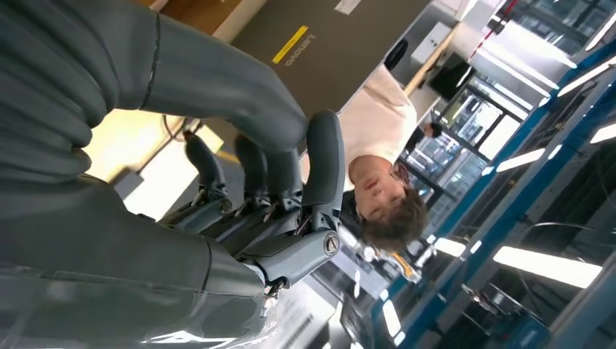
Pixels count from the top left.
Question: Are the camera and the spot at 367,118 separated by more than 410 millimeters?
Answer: yes

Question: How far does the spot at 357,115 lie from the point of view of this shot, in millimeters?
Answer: Close to 1029 millimeters.

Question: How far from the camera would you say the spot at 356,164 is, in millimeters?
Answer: That's 1037 millimeters.

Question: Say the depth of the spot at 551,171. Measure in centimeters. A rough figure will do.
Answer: About 397 centimeters from the camera.

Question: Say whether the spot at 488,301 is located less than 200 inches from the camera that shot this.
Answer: yes

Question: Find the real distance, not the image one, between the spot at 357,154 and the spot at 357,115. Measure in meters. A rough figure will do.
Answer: Best guess: 0.13 meters.

